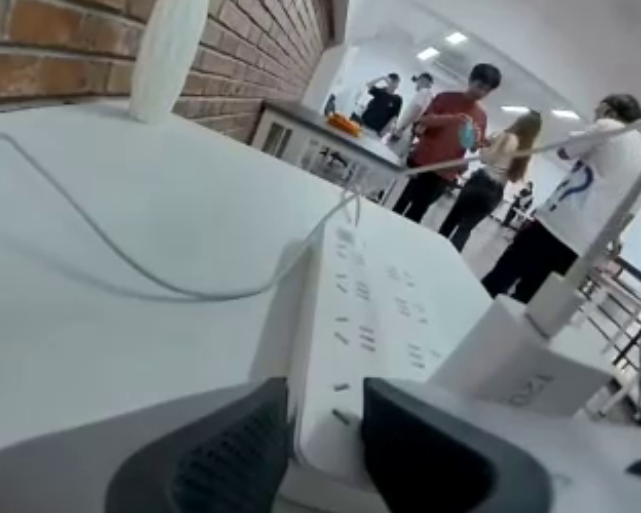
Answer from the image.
How far from the camera would you say the surface at <403, 239> is?
43.8 centimeters
Give me the range from the camera to the surface at <266, 31>.
89.7 centimeters
From where this photo was taken, how far away is the surface at <391, 50>?
326.7 centimeters
Say the depth of the surface at <243, 433>.
7.5 centimeters
The white charger block at <522, 364> vs the surface at <245, 366>, which is nearer the lens?
the white charger block at <522, 364>
what is distance of the surface at <576, 366> to the camera
8.9 centimeters
Does the gap between the lens and the surface at <315, 130> exceed 290 centimeters?
no
